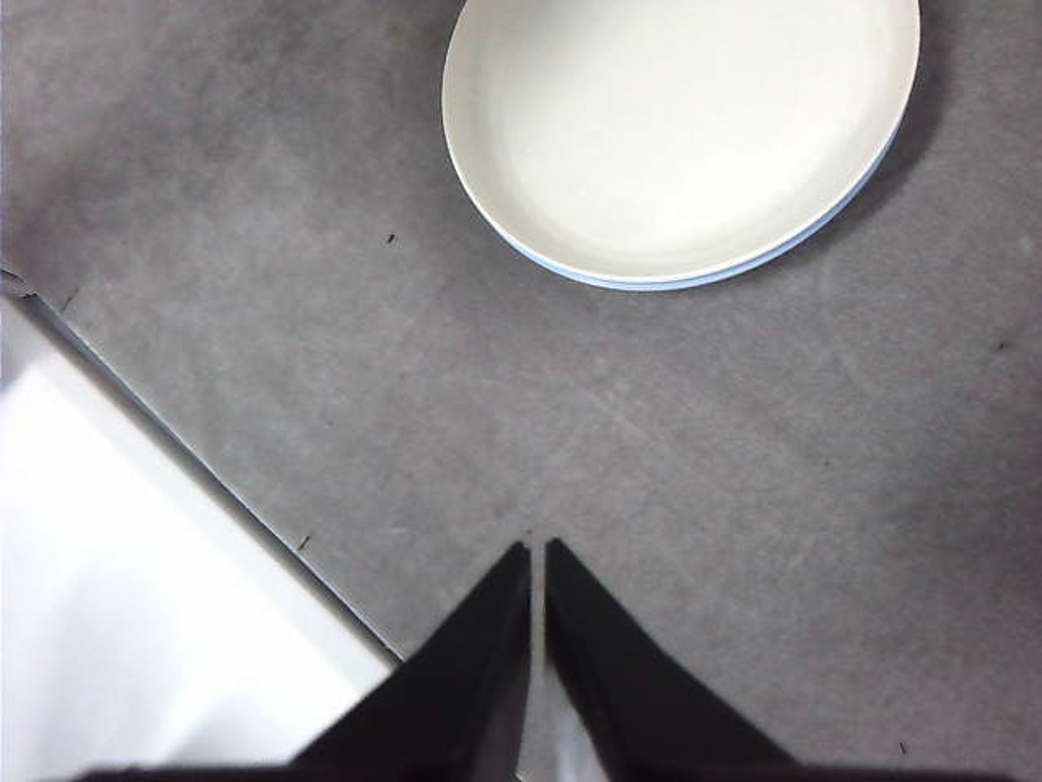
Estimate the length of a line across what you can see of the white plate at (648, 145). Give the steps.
Physical size ≈ 18.7 cm
Edges: (448, 144), (888, 144)
Apparent size = 888 − 448 = 440 px
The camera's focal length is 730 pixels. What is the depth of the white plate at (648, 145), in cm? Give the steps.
Distance = focal length × physical size / apparent size = 730 × 18.7 / 440 = 31.0 cm
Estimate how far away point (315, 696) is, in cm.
33.6
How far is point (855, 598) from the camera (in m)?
0.281
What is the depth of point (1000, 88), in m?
0.302
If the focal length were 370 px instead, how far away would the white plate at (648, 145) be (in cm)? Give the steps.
Distance = focal length × physical size / apparent size = 370 × 18.7 / 440 = 15.7 cm
